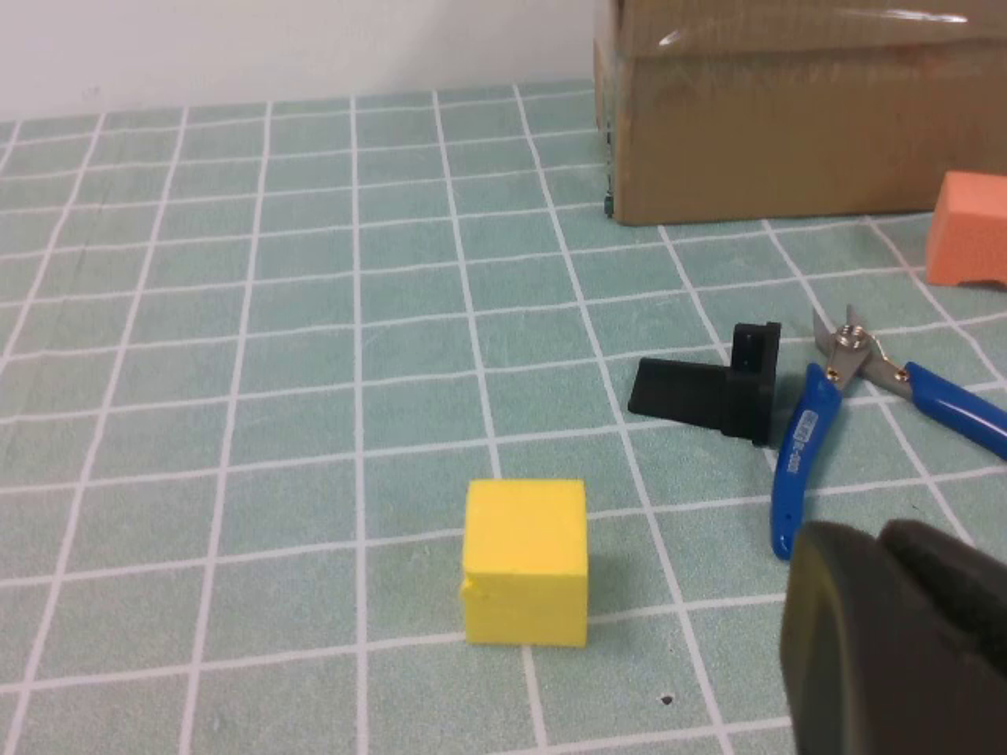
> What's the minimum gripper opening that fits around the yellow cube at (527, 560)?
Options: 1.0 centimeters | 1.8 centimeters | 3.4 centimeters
3.4 centimeters
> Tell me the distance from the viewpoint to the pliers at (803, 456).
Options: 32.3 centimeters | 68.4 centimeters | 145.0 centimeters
32.3 centimeters
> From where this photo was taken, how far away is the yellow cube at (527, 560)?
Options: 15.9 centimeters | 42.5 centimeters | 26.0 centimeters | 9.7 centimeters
26.0 centimeters
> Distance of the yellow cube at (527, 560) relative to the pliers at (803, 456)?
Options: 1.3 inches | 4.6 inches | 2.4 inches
4.6 inches
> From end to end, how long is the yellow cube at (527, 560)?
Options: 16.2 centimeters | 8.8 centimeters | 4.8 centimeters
4.8 centimeters
